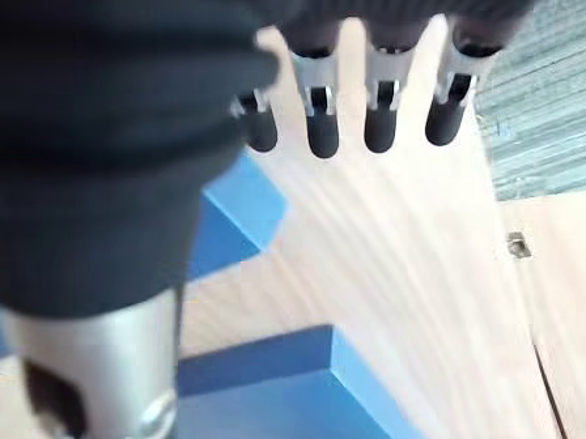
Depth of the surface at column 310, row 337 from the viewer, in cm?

31.2cm.

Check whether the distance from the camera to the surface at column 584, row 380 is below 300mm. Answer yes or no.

No.

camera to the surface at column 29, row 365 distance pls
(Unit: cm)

6.5cm.

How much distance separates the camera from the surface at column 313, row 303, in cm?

30.2cm.

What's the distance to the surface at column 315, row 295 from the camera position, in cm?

29.6cm.

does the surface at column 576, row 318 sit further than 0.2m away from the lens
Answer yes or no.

Yes.

